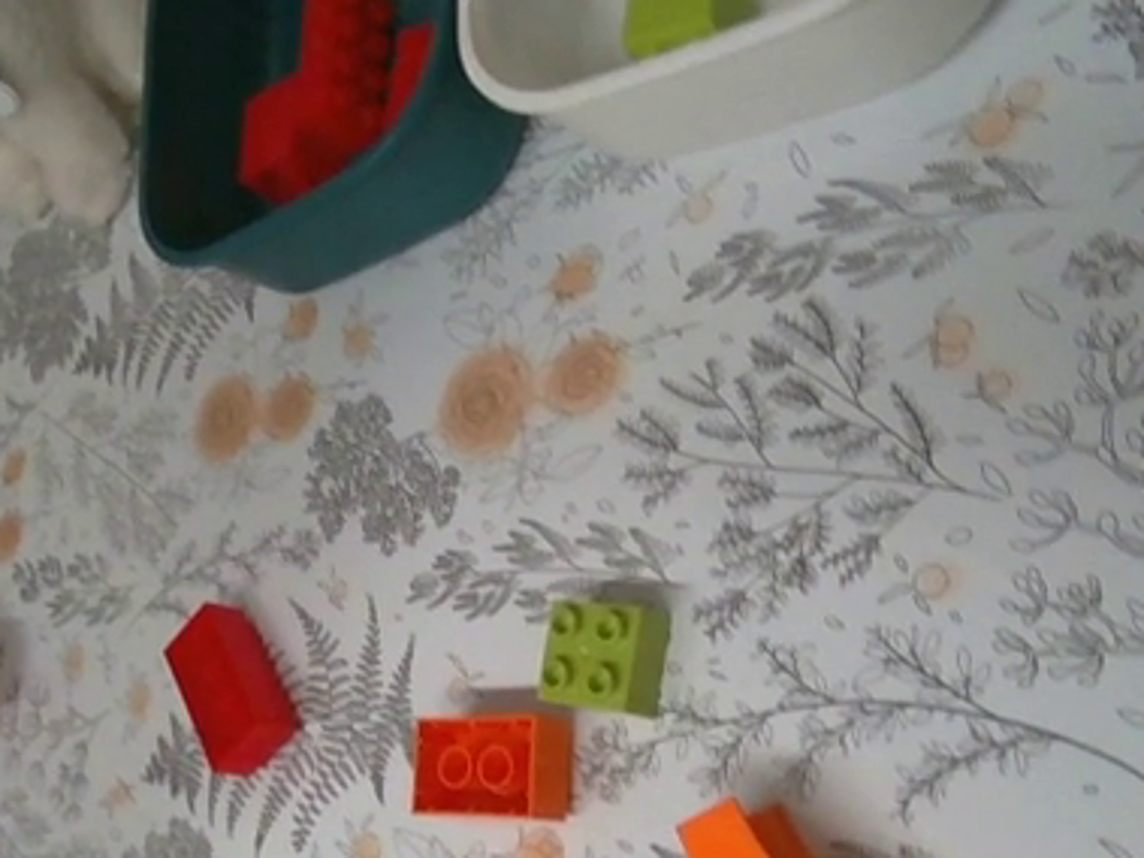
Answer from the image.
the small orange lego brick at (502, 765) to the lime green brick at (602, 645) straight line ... 0.05 meters
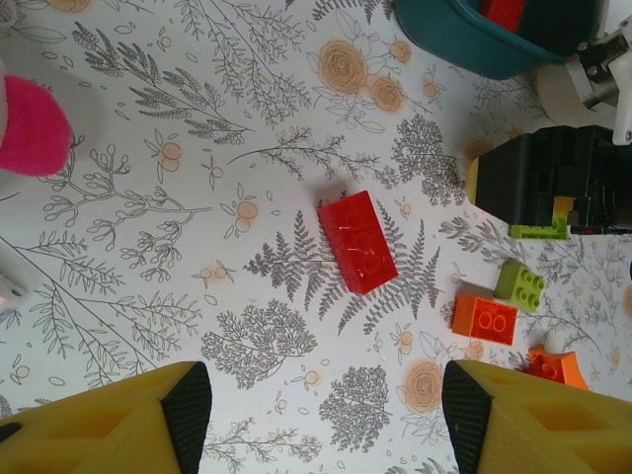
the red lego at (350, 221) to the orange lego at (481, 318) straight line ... 0.14 meters
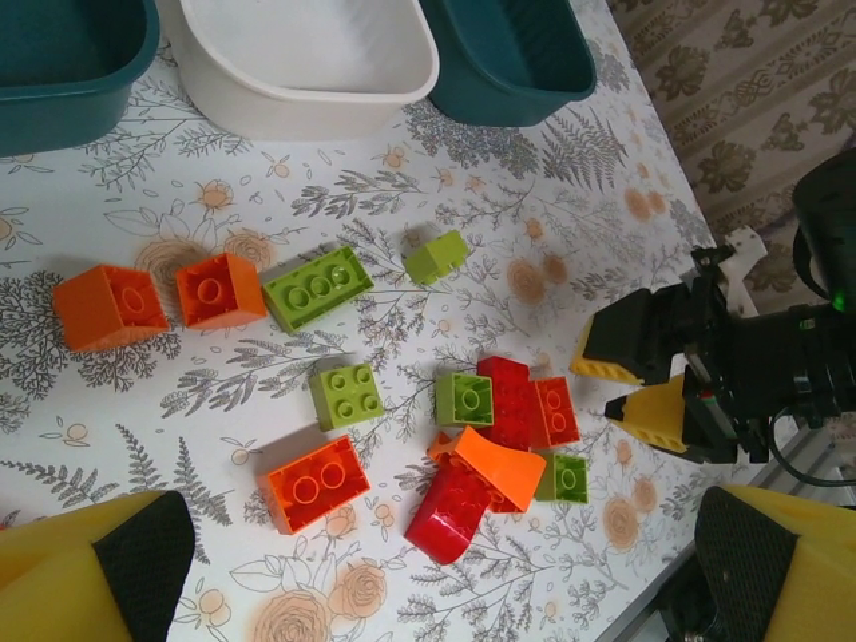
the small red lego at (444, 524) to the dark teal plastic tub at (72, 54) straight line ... 0.33 meters
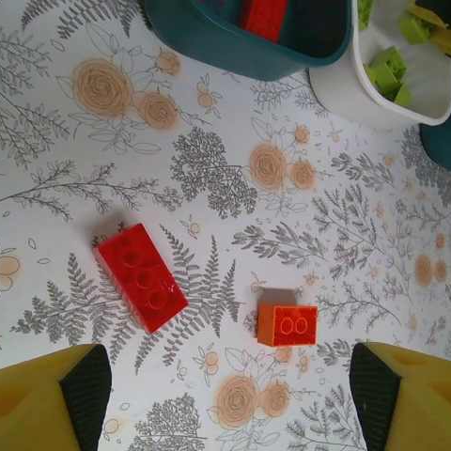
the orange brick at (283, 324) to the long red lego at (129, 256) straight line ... 0.14 meters
